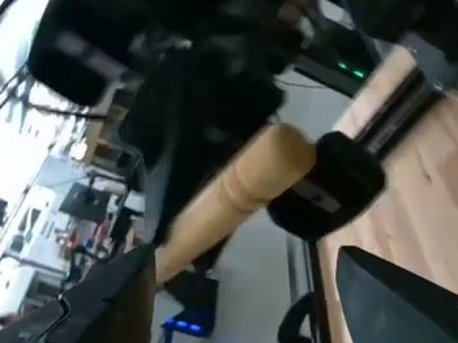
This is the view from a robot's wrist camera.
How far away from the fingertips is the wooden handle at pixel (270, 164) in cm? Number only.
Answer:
3.3
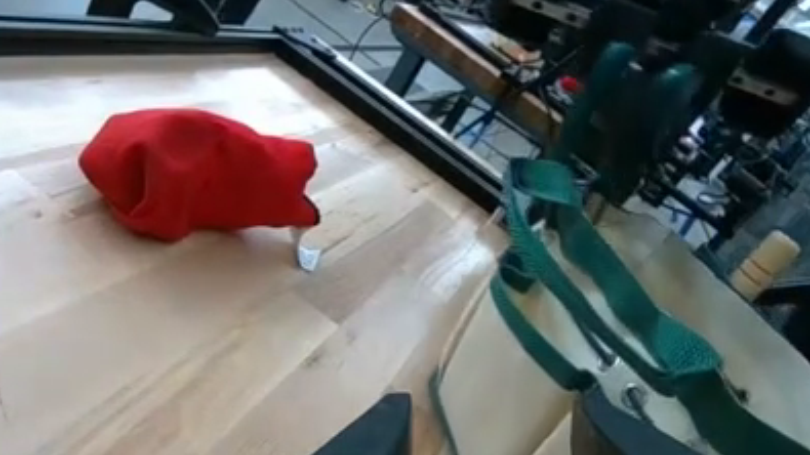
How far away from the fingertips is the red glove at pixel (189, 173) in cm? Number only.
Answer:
29.1
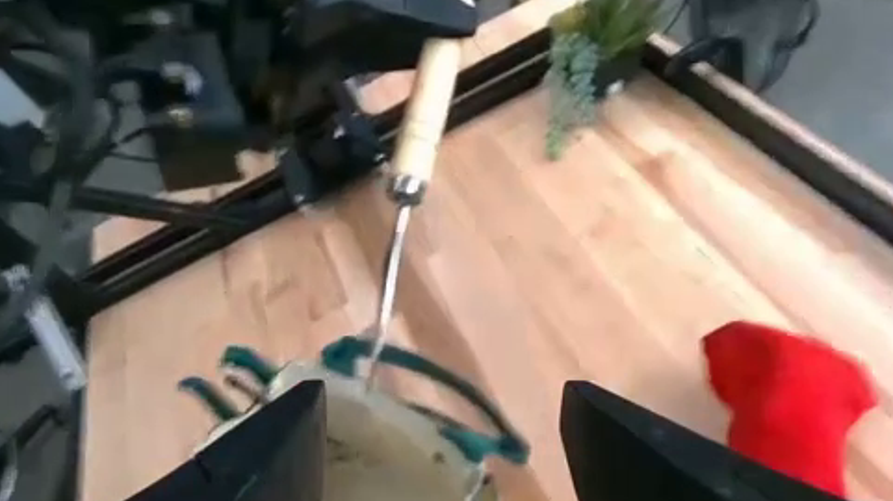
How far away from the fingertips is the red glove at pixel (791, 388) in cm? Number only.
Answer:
33.9
